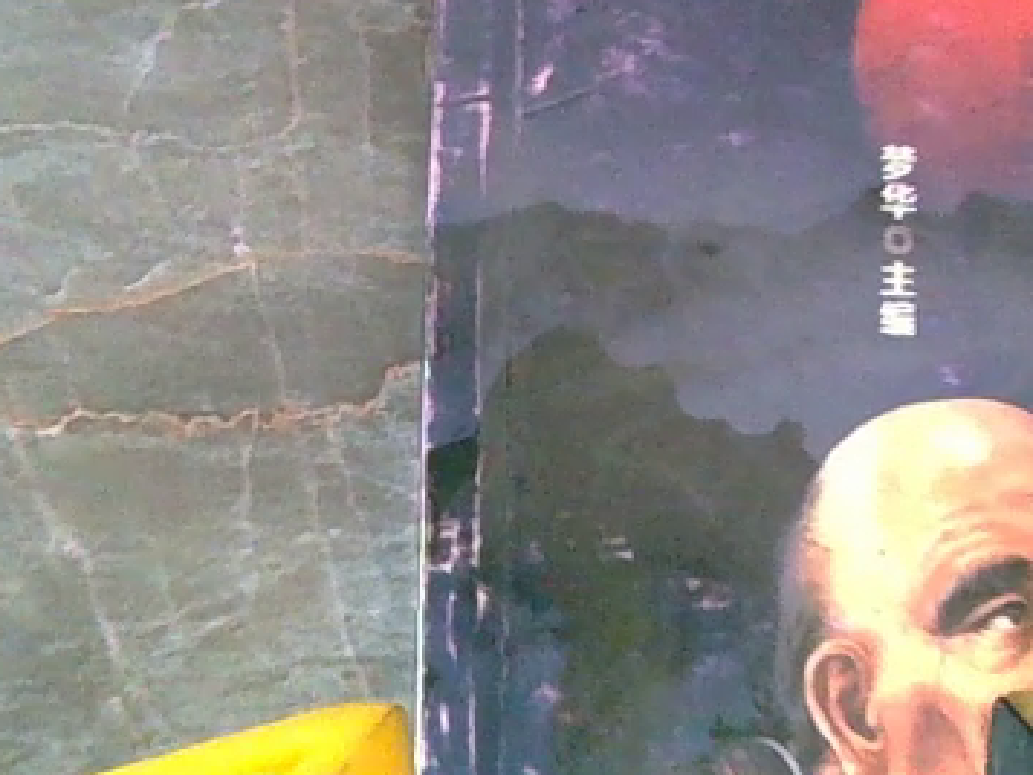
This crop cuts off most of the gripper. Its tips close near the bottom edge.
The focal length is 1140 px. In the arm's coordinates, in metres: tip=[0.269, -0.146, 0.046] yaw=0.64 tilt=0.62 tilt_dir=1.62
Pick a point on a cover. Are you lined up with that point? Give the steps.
Cover: pixel (991, 247)
Spot straight below the gripper: (611, 690)
Error right in the image ≈ 0.045 m
Error up in the image ≈ 0.047 m
Image right, in the arm's axes = (cos(yaw), sin(yaw)) = (cos(0.64), sin(0.64)) = (0.802, 0.597)
Image up, in the arm's axes = (-sin(yaw), cos(yaw)) = (-0.597, 0.802)
Move = error right · image right + error up · image up = 0.045 · (0.802, 0.597) + 0.047 · (-0.597, 0.802) = (0.008, 0.065) m
Goal = tip + move = (0.269, -0.146) + (0.008, 0.065) = (0.277, -0.081) m
Distance to move = √(0.008² + 0.065²) = 0.065 m
Lined up (within 0.02 m)? 0.065 ≥ 0.02, so no
